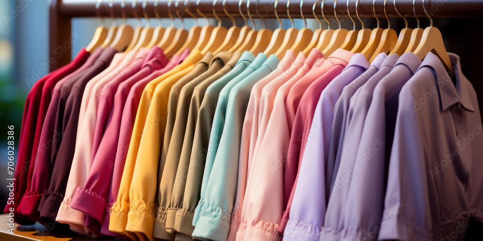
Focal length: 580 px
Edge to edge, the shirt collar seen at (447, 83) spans 5.6cm.
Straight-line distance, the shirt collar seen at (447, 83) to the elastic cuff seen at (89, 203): 77.8cm.
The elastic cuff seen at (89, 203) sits 123.9cm from the camera.
